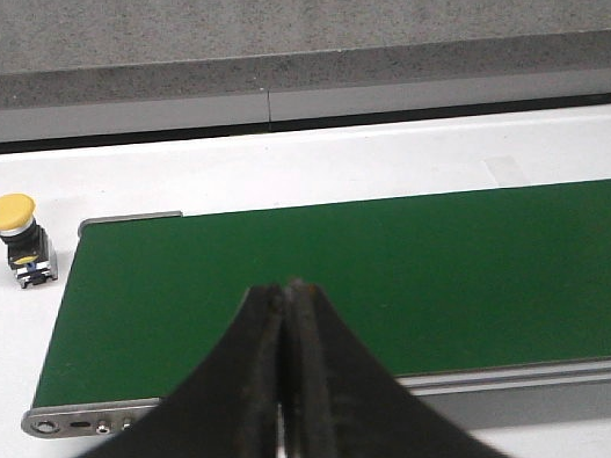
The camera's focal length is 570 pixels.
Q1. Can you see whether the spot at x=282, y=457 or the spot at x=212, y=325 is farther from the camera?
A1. The spot at x=212, y=325.

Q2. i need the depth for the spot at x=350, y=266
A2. About 39.3 cm.

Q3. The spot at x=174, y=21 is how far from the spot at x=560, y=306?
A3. About 47.6 cm.

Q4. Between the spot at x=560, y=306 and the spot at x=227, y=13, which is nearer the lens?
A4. The spot at x=560, y=306.

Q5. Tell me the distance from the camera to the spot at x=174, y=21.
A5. About 61.0 cm.

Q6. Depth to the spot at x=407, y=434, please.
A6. About 6.7 cm.

